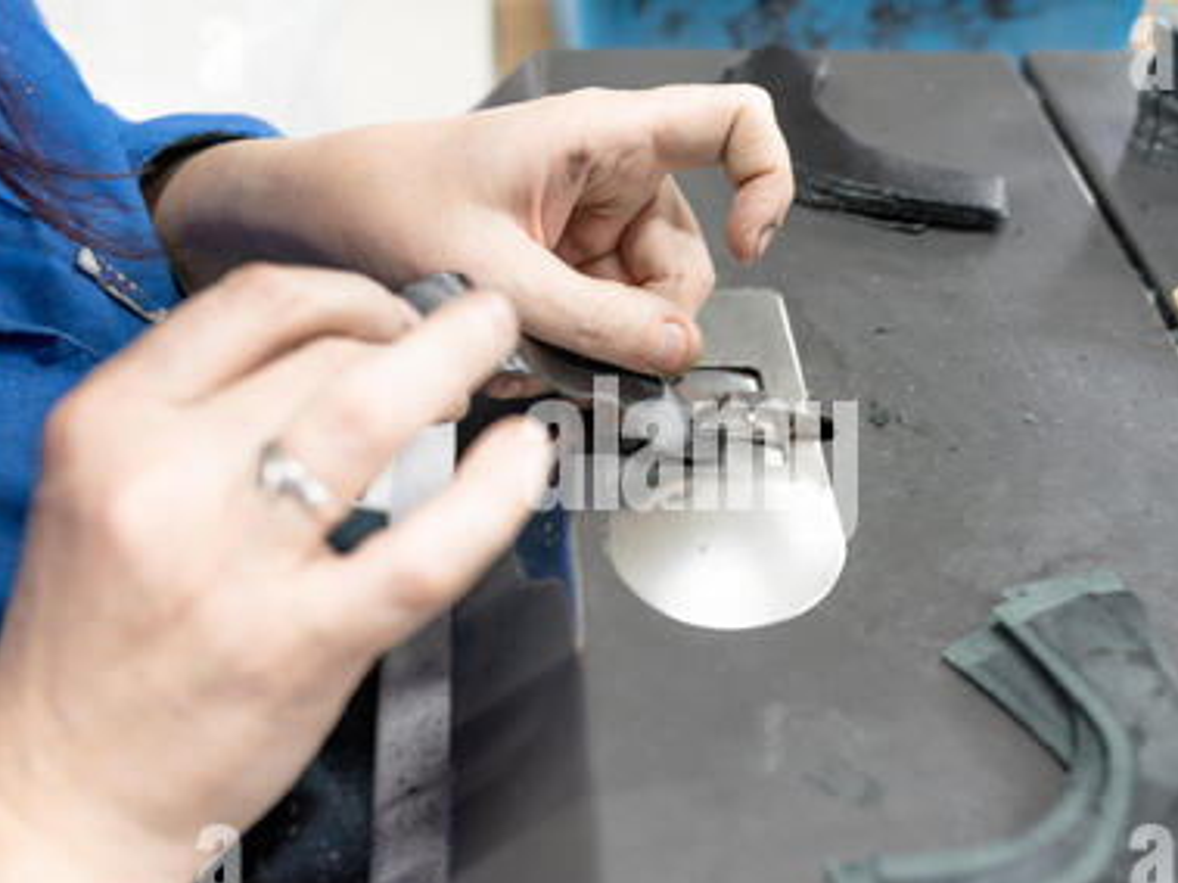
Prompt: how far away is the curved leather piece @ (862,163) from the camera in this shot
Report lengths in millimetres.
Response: It's roughly 564 mm from the lens.

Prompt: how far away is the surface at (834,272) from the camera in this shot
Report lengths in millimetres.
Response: It's roughly 536 mm from the lens.

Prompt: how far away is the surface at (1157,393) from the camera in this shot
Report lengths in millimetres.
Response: It's roughly 494 mm from the lens.

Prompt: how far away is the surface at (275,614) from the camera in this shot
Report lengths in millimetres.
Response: It's roughly 336 mm from the lens.

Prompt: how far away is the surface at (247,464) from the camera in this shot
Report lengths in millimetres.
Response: It's roughly 341 mm from the lens.

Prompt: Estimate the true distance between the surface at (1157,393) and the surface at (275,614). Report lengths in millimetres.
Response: 272 mm

